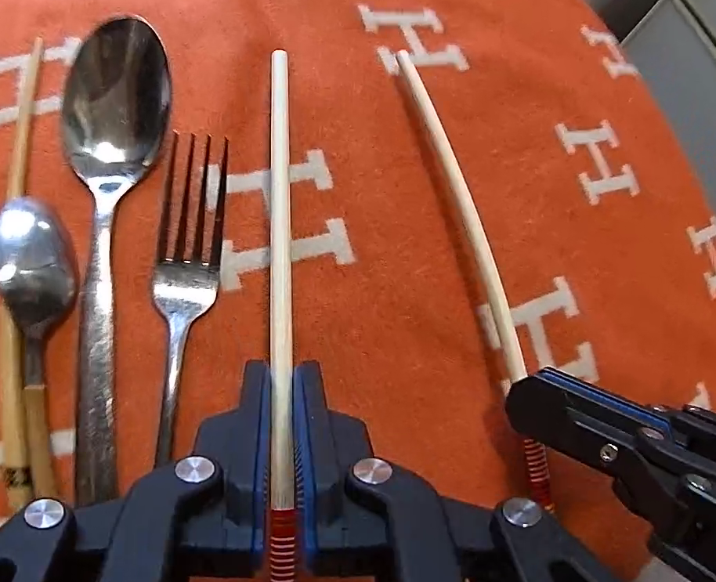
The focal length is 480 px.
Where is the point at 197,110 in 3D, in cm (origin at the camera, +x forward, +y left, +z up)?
(16.0, 5.7, 6.6)

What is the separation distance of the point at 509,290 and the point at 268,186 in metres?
0.098

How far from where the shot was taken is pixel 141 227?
14.2 centimetres

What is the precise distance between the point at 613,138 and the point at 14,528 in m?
0.295

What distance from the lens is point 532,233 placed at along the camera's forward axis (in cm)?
19.2

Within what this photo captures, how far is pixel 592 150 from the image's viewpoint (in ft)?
0.738

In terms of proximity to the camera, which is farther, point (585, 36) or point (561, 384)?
point (585, 36)

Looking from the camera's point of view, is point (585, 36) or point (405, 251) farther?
point (585, 36)

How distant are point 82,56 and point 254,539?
157 millimetres

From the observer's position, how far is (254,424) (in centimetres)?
9.6

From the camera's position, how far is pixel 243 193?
156mm

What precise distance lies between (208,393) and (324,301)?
0.047m

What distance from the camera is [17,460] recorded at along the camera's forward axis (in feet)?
0.348

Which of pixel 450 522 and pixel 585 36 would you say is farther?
pixel 585 36

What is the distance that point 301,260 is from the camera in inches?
6.15

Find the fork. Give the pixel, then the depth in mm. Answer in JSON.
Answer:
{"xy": [189, 266], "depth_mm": 142}

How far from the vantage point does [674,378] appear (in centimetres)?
20.0

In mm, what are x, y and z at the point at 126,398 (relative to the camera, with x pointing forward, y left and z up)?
(127, 66, -33)
